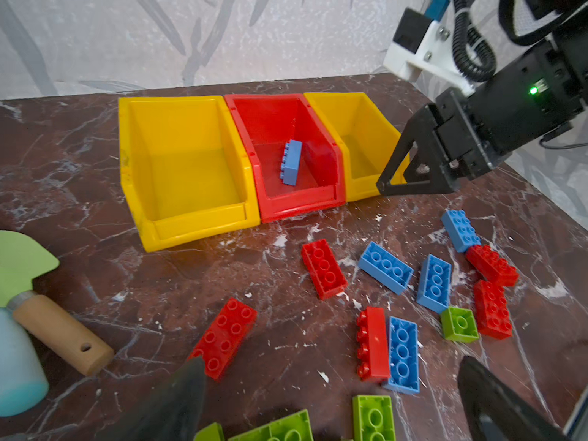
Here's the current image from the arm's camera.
**Question:** If you stuck a marker halfway between the green trowel at (82, 350) and the blue brick at (379, 263), which side of the marker would the blue brick at (379, 263) be on, right or left?
A: left
B: right
**Answer:** B

**Question:** Starting at the long red lego at (224, 334) in the picture, which horizontal direction leads away from the green trowel at (82, 350), right or left?
A: right
B: left
**Answer:** A

**Question:** Is the gripper's left side, from the camera's view, the side facing the long red lego at (224, 334)?
A: yes
B: no
**Answer:** A

**Question:** Trimming the picture strip by strip from its top, does the green trowel at (82, 350) survive longer than the blue brick at (379, 263)?
A: yes
B: no
**Answer:** A

**Question:** Using top-left origin pixel coordinates, which of the green trowel at (82, 350) or the blue brick at (379, 263) has the maximum vertical coordinate?
A: the green trowel
B: the blue brick
**Answer:** A

